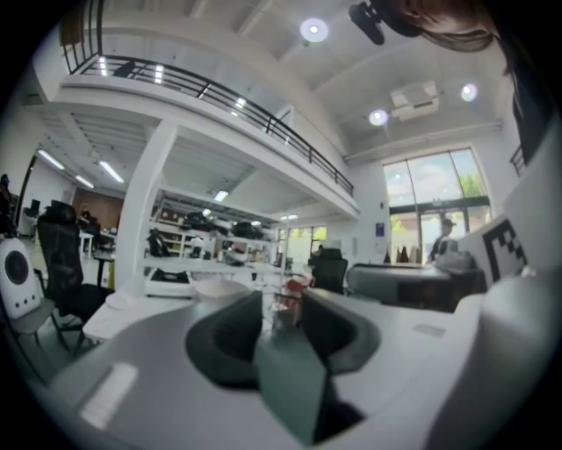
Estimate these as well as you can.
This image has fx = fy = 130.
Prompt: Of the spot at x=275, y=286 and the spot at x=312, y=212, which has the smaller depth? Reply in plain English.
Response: The spot at x=275, y=286 is in front.

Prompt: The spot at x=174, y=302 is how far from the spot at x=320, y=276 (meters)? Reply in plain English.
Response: It comes to 1.78 m.

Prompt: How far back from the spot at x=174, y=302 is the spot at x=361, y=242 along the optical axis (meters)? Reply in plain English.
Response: Looks like 3.58 m.

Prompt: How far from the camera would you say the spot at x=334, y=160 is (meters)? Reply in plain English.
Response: 4.17 m or so.

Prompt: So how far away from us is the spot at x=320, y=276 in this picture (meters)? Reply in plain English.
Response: Estimated at 1.83 m.

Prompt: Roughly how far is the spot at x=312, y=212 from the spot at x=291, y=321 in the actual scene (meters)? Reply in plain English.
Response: I get 4.03 m.

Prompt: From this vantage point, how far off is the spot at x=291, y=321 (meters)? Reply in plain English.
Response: Looks like 1.77 m.

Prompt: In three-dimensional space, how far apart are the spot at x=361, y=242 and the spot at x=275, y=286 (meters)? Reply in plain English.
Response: 3.39 m

